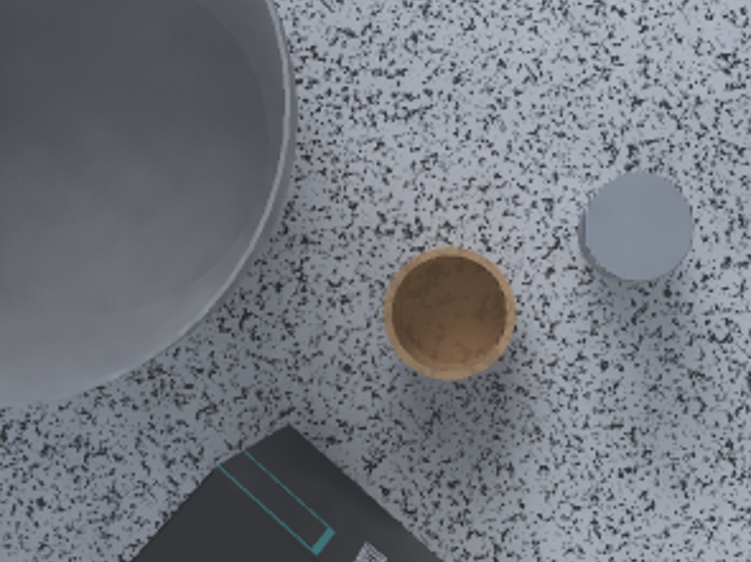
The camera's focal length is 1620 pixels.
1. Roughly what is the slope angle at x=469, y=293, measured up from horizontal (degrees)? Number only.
0
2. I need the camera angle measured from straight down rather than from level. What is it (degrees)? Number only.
5
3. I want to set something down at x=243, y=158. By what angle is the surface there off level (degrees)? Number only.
0
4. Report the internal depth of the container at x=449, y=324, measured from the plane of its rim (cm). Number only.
2.4
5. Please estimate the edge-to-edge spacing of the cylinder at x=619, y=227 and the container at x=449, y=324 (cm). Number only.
2.1
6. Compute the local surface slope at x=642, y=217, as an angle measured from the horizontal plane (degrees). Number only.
0
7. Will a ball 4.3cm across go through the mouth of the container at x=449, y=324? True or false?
False.
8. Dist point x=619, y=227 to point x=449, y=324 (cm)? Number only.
6.7
